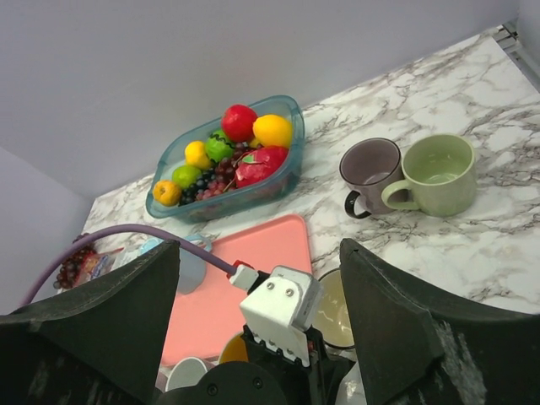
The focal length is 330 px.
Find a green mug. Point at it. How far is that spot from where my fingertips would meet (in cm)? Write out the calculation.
Where the fingertips would meet: pixel (258, 248), depth ≈ 14.9 cm
Green mug: pixel (437, 164), depth ≈ 47.4 cm
Forward = object depth - fingertip depth = 47.4 - 14.9 = 32.5 cm
Right of the fingertips ≈ 24.4 cm
Down from the fingertips ≈ -7.6 cm
Total distance = √(forward² + right² + down²) = √(32.5² + 24.4² + (-7.6)²) = 41.3 cm
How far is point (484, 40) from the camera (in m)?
0.624
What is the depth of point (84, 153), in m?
0.902
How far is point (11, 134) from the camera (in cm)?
84.6
